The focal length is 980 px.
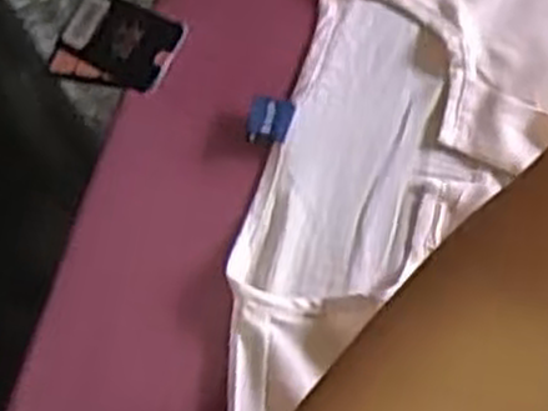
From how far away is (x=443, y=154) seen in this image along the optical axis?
541mm

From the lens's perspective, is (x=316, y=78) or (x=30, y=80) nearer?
(x=316, y=78)

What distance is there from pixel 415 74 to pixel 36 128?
63.7 cm

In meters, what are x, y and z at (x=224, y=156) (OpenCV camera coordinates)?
(-0.027, -0.027, 0.542)

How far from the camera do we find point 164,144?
0.545 m

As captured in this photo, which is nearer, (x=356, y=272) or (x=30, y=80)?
(x=356, y=272)

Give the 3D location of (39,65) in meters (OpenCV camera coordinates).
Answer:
(-0.257, -0.154, 1.117)

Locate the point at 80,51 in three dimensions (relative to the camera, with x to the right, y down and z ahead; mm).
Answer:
(-118, -94, 620)

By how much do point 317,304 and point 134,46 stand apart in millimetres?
184

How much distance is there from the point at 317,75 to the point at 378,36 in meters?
0.044

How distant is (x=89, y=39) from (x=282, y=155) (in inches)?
6.20

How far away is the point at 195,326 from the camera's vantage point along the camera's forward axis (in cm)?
51.9

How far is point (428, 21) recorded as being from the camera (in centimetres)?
56.4

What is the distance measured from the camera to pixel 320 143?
0.547 metres

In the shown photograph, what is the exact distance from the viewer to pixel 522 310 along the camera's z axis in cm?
29.4

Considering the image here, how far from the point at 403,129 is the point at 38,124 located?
647mm

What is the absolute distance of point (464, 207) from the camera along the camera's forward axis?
0.529 metres

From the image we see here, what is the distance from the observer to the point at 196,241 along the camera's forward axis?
53.1 cm

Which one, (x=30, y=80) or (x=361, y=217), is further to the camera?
(x=30, y=80)

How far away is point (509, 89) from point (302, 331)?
0.180 meters

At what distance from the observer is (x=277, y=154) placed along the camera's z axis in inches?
21.53
